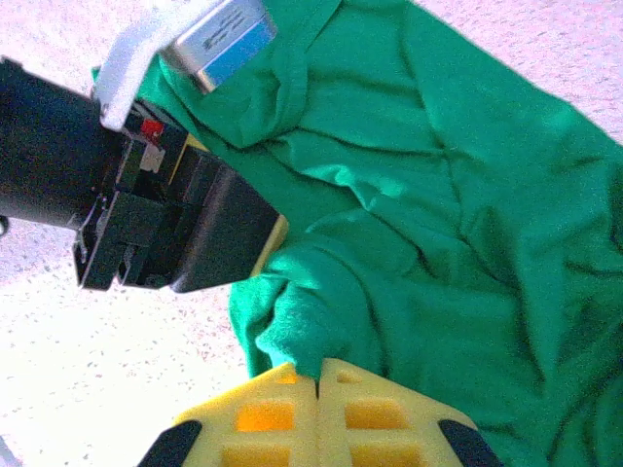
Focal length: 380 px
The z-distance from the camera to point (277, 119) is 0.290 meters.
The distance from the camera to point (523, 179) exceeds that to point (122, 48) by 0.132 meters.
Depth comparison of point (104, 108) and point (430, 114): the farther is point (430, 114).
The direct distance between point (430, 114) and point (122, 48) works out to 0.227 meters.
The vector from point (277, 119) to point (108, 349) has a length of 0.207 meters.
